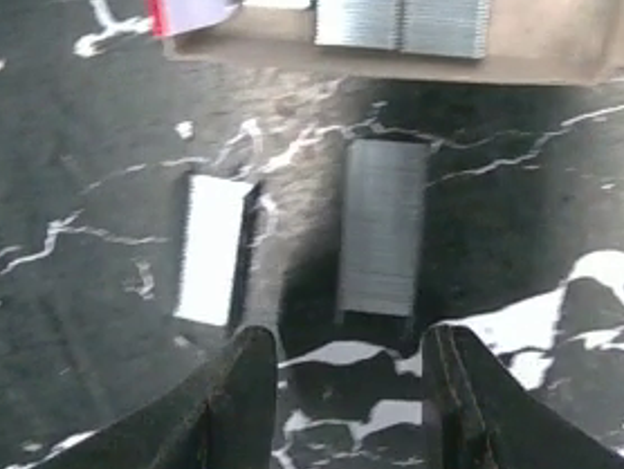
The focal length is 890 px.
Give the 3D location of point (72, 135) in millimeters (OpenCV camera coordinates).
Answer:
(-41, -17, 159)

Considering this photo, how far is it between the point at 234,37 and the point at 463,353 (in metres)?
0.064

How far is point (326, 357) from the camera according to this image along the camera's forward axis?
162mm

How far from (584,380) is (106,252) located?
89 mm

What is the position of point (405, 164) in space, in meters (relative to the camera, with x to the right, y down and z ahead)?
(0.016, -0.012, 0.148)

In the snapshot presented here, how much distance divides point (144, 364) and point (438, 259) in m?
0.060

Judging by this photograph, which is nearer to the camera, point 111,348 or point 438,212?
point 438,212

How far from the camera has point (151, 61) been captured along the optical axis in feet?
0.500

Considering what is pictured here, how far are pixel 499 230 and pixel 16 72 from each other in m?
0.087

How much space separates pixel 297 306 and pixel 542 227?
0.046 metres

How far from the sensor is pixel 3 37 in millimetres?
156

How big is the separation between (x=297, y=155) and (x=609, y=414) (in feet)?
0.237

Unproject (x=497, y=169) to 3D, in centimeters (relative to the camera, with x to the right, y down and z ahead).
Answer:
(3.1, -1.1, 14.6)

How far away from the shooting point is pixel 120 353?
0.171 metres

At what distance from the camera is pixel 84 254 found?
16.6 cm

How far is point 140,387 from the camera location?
0.565 feet

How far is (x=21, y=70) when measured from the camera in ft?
0.517

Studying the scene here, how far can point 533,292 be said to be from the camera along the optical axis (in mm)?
150

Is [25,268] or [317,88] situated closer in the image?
[317,88]

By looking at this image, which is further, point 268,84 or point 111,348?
point 111,348

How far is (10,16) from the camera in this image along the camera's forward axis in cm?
15.5
